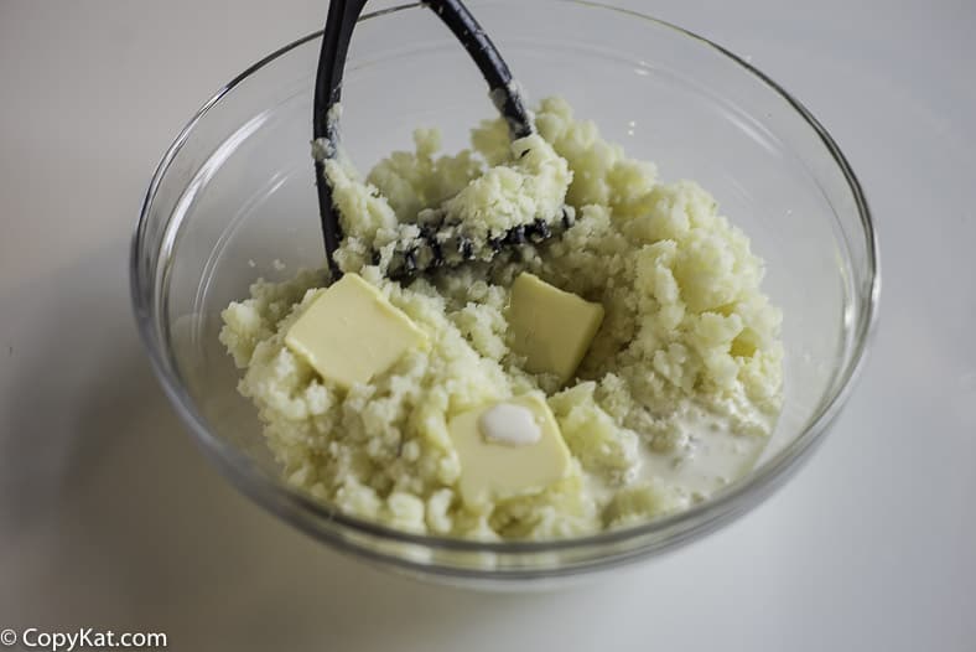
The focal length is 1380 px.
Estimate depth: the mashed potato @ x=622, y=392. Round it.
47 centimetres
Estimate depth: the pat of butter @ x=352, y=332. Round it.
46 centimetres
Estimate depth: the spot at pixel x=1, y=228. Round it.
56 centimetres
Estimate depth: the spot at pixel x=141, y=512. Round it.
49 centimetres
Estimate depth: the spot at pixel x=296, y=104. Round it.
56 centimetres
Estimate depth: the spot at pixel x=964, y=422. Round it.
51 centimetres
